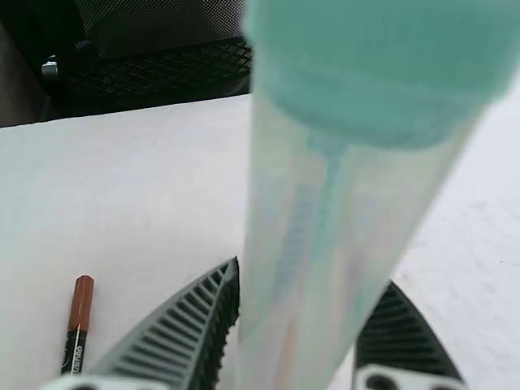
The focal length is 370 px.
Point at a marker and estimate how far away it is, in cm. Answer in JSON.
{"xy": [82, 300], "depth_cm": 22.8}
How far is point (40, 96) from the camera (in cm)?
118.1
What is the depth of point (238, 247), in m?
0.27
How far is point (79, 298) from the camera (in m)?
0.23
